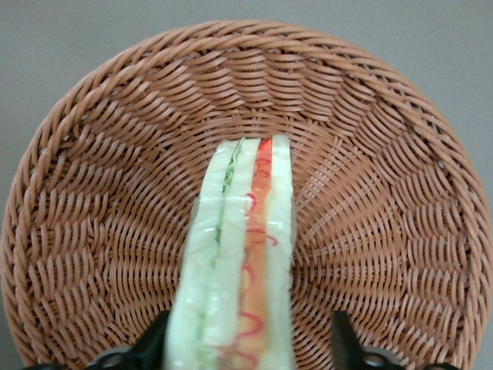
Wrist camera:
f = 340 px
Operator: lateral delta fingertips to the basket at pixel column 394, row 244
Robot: Right 9.3 centimeters.
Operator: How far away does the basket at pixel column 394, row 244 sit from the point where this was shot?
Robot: 24.1 centimeters.
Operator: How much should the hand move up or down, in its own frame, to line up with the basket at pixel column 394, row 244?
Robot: Up 1.7 centimeters.
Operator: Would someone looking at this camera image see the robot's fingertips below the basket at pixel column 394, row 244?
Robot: Yes.
